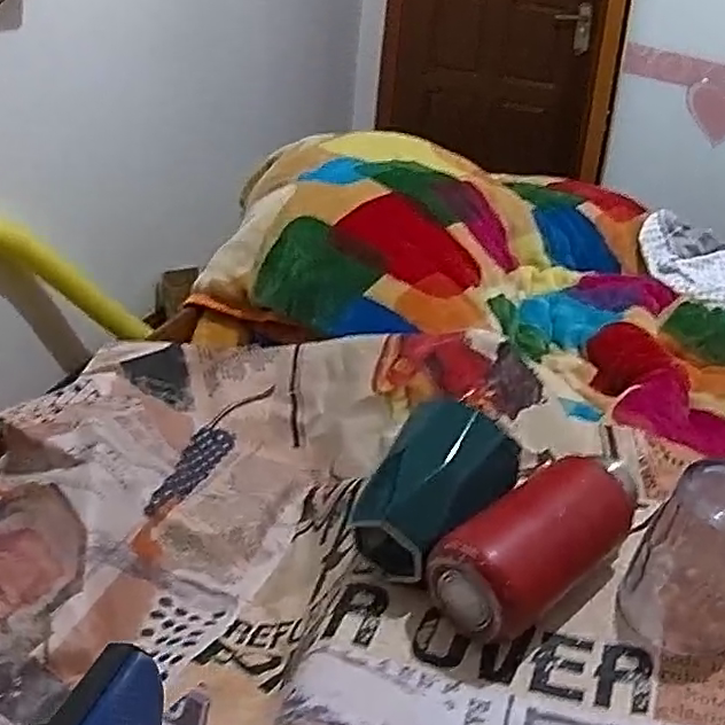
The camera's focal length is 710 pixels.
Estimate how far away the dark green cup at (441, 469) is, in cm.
37.9
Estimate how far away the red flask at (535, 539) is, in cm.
35.5
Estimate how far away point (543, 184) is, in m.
1.186
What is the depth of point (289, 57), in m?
2.061
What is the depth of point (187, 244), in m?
1.797
